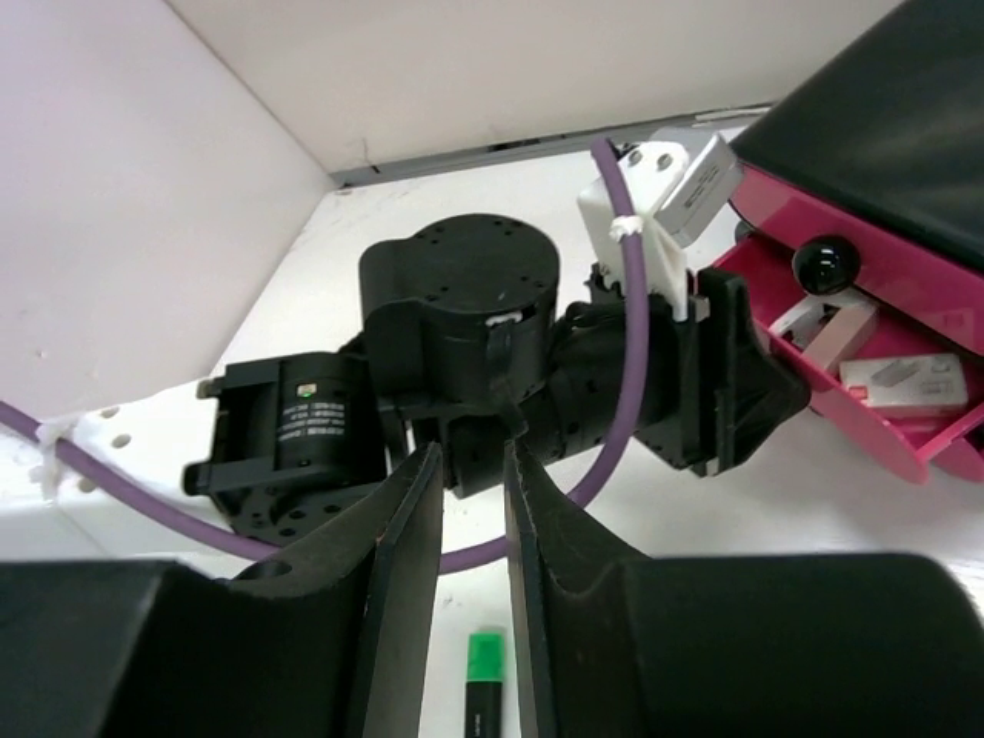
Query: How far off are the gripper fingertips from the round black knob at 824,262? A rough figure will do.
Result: 215 mm
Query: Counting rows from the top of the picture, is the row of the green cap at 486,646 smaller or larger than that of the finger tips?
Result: larger
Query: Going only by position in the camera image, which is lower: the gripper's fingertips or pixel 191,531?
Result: pixel 191,531
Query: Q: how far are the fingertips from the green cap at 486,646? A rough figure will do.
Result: 328 mm
